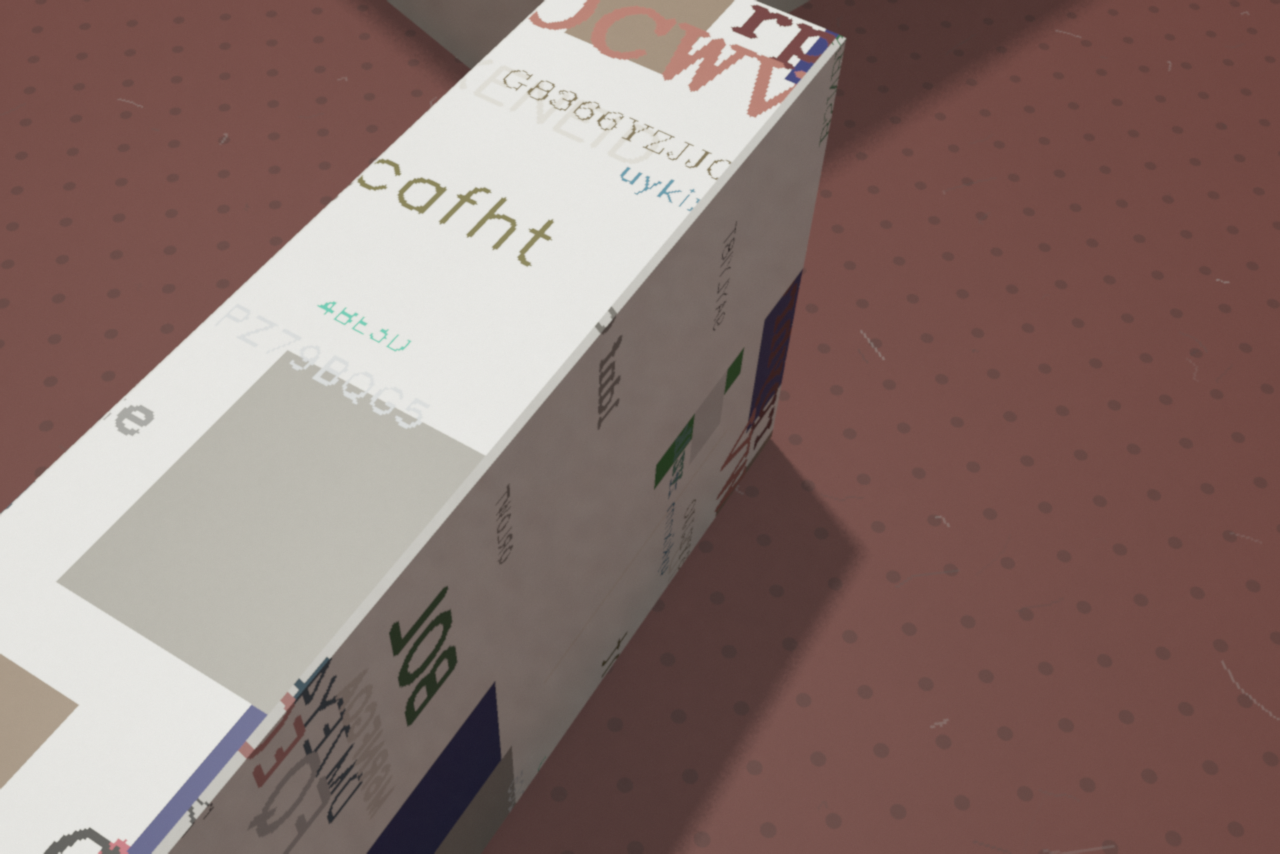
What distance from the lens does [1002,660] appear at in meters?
0.24

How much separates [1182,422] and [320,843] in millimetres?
185

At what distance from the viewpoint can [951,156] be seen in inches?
12.52

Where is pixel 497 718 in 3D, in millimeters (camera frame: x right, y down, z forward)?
(-19, 39, 197)

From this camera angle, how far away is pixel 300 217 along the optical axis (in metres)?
0.30

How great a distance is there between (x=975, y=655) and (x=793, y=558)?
0.113 ft

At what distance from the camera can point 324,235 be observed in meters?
0.17

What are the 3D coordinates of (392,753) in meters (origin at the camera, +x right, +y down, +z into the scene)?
(-0.028, 0.037, 0.167)

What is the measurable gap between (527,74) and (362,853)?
98 mm

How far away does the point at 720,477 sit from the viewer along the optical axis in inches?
9.79

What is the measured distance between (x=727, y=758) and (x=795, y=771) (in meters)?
0.01

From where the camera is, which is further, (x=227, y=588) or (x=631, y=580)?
(x=631, y=580)

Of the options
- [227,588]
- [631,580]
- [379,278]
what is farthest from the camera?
[631,580]

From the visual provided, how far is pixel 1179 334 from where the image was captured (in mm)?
290

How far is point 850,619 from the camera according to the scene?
24.9 cm

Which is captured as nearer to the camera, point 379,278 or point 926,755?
point 379,278

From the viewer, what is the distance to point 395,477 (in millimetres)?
152

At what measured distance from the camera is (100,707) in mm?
135

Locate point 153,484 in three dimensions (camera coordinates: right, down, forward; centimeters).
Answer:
(-4.9, 0.6, 15.0)

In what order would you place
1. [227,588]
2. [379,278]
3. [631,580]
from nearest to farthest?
[227,588] → [379,278] → [631,580]

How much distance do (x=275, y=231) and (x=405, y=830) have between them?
0.15m

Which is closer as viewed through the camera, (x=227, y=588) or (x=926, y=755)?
(x=227, y=588)

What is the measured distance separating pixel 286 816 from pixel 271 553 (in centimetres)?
2.7
